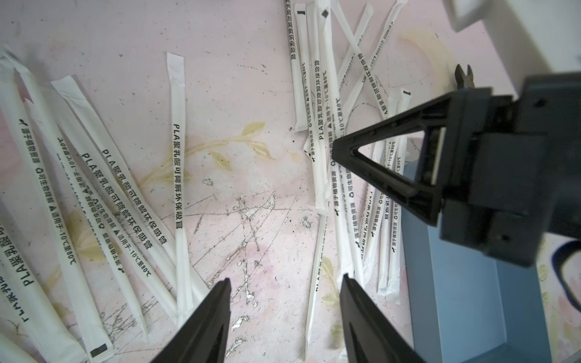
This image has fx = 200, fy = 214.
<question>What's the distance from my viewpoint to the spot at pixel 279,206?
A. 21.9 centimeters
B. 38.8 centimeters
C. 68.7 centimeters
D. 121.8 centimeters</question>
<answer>A</answer>
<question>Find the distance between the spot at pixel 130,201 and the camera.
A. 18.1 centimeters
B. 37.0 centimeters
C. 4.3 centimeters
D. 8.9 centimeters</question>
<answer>A</answer>
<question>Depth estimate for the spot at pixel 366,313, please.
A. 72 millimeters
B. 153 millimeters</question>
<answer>A</answer>
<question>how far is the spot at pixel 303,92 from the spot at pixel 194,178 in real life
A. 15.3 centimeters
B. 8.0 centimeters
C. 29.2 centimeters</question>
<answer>A</answer>
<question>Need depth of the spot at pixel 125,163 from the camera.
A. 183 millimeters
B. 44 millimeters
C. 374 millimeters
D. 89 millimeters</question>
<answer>A</answer>
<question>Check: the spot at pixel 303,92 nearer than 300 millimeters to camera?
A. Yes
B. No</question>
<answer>A</answer>
